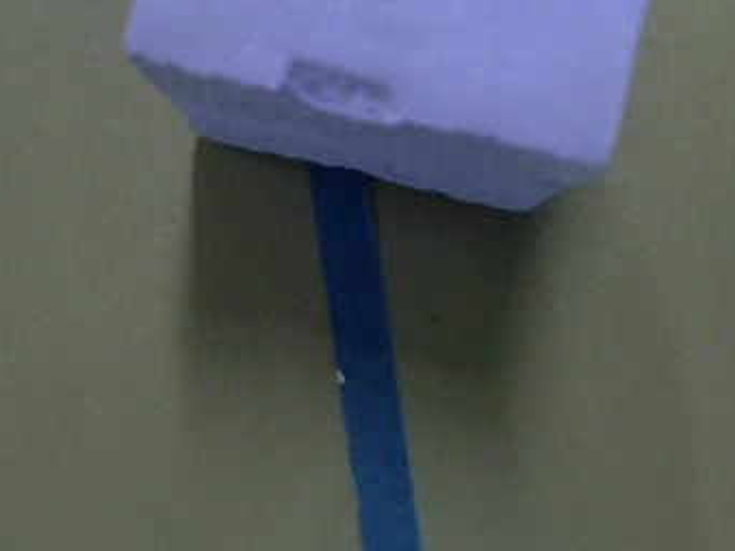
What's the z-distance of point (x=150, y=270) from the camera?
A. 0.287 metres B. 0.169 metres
B.
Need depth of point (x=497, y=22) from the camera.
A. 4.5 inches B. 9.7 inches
A.
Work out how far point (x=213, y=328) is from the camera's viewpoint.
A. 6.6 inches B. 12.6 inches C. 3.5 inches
A.
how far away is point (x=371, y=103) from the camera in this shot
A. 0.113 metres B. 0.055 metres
A.
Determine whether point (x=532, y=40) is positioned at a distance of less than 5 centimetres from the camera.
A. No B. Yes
A.
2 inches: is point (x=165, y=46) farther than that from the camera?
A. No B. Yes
B.
